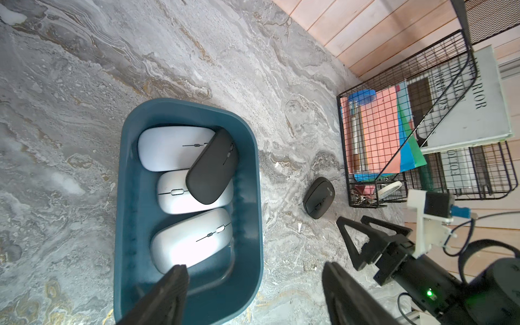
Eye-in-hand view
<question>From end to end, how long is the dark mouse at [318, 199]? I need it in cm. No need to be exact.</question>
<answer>8 cm</answer>
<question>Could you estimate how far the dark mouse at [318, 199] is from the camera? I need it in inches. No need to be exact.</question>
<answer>15 in</answer>
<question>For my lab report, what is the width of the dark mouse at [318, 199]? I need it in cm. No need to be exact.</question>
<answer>6 cm</answer>
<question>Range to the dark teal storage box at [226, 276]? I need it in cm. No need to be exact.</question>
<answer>28 cm</answer>
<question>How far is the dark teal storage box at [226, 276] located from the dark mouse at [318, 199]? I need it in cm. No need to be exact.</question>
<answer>23 cm</answer>
